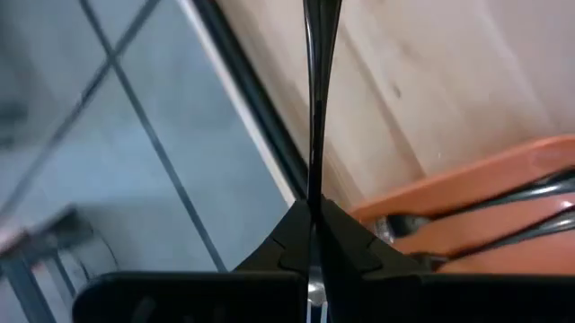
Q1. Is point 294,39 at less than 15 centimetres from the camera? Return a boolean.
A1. false

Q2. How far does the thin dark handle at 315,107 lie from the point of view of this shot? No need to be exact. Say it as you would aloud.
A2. nine centimetres

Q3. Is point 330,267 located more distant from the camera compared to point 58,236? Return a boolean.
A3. false

